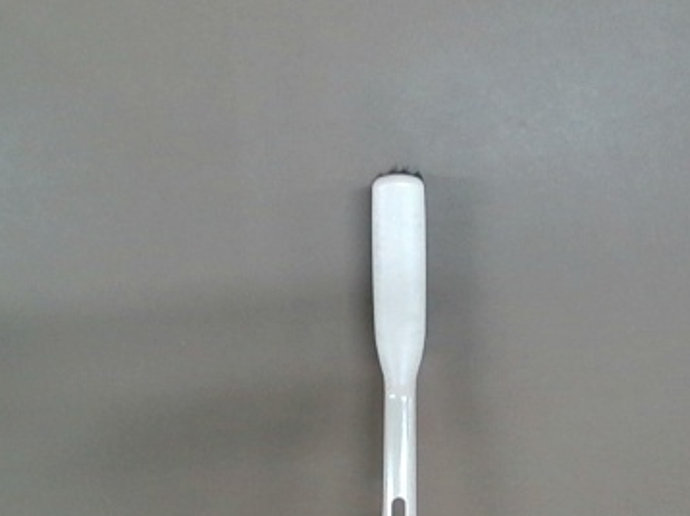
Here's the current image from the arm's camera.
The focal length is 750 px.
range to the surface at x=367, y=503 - 61.9 cm
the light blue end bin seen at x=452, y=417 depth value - not visible
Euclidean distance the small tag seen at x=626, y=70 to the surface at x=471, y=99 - small tag not found
